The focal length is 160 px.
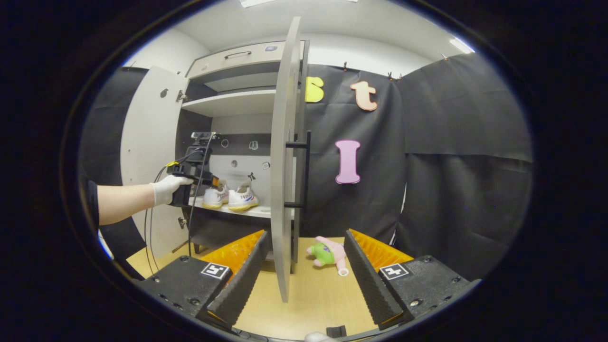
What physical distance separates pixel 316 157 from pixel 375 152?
0.406 metres

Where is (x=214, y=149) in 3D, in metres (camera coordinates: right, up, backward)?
(-0.495, 0.153, -0.711)

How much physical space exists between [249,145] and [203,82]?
1.496ft

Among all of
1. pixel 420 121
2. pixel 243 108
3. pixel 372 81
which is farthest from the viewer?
pixel 372 81

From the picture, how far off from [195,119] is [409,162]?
1.305 metres

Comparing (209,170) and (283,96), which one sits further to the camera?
(209,170)

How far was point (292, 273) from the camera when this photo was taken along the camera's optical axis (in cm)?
51.1

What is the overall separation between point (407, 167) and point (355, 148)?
42.4 cm

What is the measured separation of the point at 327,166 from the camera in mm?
941

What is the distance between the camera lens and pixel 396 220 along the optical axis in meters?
0.979

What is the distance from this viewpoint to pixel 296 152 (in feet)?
1.339

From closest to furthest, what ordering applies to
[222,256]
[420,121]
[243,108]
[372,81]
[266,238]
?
[222,256]
[266,238]
[243,108]
[420,121]
[372,81]

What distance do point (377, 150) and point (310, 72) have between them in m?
0.777

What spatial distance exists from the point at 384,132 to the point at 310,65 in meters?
0.768

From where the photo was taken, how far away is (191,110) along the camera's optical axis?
1.541 feet

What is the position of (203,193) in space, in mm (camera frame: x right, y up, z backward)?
(-543, -116, -672)

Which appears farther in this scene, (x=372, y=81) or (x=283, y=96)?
(x=372, y=81)

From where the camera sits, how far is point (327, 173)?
94.6 centimetres

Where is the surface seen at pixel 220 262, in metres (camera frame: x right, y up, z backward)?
(-0.060, -0.071, -0.077)

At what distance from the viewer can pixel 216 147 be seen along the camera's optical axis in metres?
0.709

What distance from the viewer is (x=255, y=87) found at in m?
0.650

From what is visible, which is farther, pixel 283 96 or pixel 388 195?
pixel 388 195

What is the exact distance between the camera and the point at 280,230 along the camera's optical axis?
195 mm
